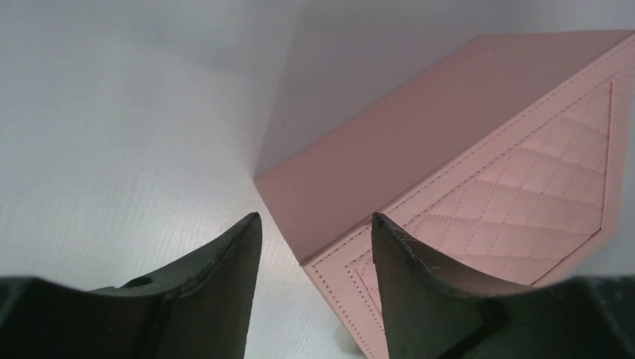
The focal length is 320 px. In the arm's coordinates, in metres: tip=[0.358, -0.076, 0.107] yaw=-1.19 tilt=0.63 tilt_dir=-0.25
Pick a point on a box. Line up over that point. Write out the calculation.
Box: pixel (481, 155)
Spot straight below the gripper: (263, 159)
Error right in the image: about 0.089 m
Error up in the image: about 0.024 m
Image right, in the arm's axes = (cos(yaw), sin(yaw)) = (cos(-1.19), sin(-1.19)) = (0.372, -0.928)
Image up, in the arm's axes = (-sin(yaw), cos(yaw)) = (0.928, 0.372)
Move = error right * image right + error up * image up = 0.089 * (0.372, -0.928) + 0.024 * (0.928, 0.372) = (0.055, -0.074) m
Target = tip + move = (0.358, -0.076) + (0.055, -0.074) = (0.413, -0.150) m
Distance to move = sqrt(0.055^2 + (-0.074)^2) = 0.092 m
Lined up before moving (within 0.02 m)? 0.092 >= 0.02, so no
